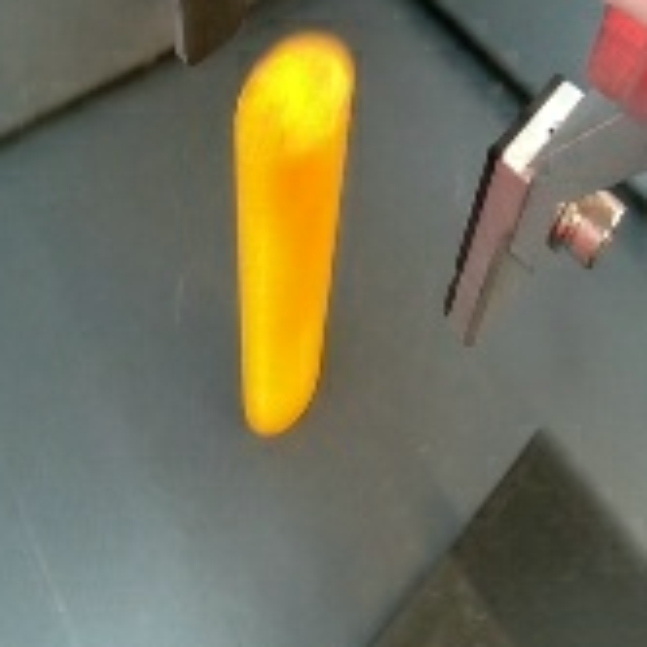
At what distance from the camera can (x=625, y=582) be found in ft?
0.553

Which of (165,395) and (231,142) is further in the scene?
(231,142)

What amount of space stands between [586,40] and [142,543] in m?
0.244

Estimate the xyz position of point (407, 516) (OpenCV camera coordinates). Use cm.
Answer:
(2.7, 4.7, 20.4)

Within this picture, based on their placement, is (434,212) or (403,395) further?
(434,212)

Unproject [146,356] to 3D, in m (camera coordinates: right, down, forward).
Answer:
(-0.064, 0.009, 0.218)

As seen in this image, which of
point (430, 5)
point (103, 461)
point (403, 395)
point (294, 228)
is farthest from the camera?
point (430, 5)

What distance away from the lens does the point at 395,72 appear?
29.7 centimetres

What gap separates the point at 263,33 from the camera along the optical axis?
0.985 feet

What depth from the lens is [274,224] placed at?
0.460ft

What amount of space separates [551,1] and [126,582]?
25.8 centimetres

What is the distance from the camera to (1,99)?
0.245 meters

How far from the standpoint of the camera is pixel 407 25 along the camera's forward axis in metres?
0.313

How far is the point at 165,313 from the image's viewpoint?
0.226m

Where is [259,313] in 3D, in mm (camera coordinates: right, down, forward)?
(-18, -2, 165)

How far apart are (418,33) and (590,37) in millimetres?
81

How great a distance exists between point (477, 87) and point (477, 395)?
0.130m

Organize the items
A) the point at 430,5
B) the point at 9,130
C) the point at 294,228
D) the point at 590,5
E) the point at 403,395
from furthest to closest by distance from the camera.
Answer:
the point at 430,5 > the point at 590,5 > the point at 9,130 > the point at 403,395 > the point at 294,228

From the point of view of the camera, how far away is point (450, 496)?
0.682ft

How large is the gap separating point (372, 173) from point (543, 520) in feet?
0.435

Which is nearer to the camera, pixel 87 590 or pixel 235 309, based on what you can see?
pixel 87 590

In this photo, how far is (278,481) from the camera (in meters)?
0.204
